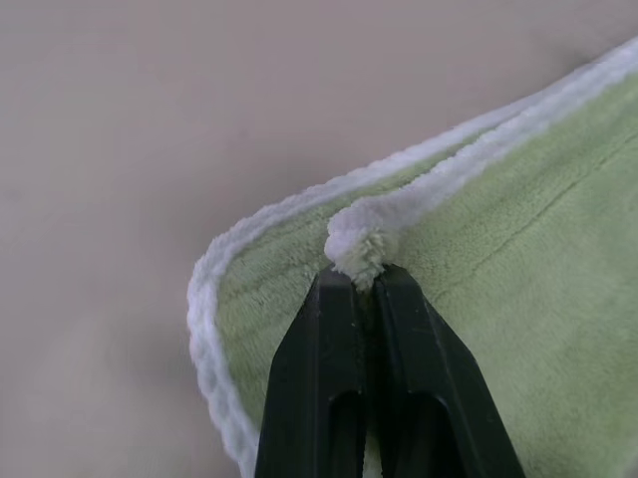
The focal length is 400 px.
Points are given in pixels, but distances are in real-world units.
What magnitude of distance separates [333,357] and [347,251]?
27 mm

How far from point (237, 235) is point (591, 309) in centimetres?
10.1

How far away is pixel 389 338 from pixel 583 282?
0.264ft

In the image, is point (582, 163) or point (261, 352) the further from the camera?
point (582, 163)

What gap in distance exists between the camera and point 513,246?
4.29 inches

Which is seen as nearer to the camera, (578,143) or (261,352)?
(261,352)

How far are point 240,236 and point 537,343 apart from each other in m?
0.083

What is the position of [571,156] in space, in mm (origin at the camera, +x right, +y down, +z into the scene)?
(79, -27, 122)

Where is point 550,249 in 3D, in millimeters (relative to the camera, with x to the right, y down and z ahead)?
(67, 2, 113)

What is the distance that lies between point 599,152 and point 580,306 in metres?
0.053

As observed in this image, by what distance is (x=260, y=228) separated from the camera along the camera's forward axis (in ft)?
0.333

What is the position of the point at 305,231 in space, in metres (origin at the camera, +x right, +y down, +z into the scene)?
(-0.003, -0.002, 0.101)

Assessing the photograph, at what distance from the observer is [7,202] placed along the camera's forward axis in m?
0.121

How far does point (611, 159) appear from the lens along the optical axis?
12.7 centimetres

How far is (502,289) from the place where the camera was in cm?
10.5

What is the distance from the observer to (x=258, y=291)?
0.095 metres

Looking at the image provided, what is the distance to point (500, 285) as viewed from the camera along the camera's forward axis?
10.5 cm

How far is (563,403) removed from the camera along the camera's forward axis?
99 millimetres

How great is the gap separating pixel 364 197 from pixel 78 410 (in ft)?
0.292

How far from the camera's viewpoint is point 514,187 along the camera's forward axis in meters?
0.112
